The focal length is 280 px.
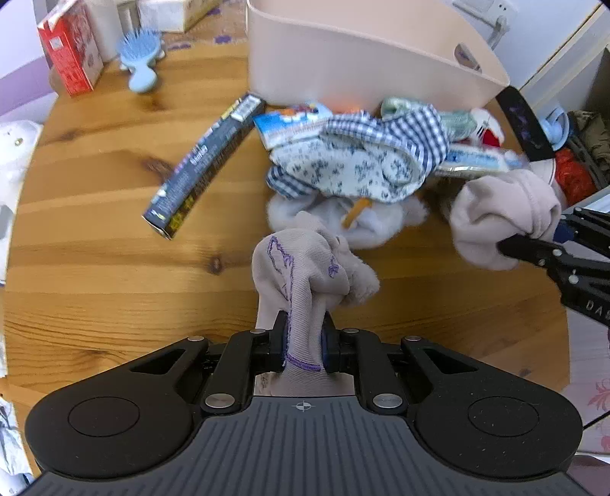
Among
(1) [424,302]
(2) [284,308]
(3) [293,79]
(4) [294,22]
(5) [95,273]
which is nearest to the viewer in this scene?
(2) [284,308]

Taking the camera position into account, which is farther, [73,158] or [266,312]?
[73,158]

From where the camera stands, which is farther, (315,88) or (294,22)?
(315,88)

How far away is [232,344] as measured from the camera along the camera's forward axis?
9.1 centimetres

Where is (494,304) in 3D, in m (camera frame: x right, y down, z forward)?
(0.216, 0.057, 0.268)

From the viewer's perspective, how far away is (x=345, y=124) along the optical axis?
18.1 centimetres

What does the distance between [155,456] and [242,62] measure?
0.372 metres

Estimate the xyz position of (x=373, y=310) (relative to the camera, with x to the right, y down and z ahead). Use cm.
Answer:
(5.9, 4.8, 23.6)

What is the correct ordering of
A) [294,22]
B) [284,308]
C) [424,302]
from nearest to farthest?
[284,308]
[294,22]
[424,302]

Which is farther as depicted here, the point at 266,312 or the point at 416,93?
the point at 416,93

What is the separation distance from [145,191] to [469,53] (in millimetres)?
428

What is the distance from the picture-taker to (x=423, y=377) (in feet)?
0.236

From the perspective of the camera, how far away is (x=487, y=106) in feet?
1.214

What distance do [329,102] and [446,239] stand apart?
18.3cm

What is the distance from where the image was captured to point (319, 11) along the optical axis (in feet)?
0.921

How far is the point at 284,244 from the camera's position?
13.4 centimetres

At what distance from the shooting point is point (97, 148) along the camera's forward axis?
22.1 centimetres

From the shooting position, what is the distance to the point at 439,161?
0.172 m

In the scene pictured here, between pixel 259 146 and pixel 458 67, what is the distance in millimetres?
204

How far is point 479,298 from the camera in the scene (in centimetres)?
26.5

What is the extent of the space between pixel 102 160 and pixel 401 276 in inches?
12.28

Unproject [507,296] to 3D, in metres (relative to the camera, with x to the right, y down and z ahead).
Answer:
(0.244, 0.050, 0.276)

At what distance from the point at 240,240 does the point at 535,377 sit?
399mm
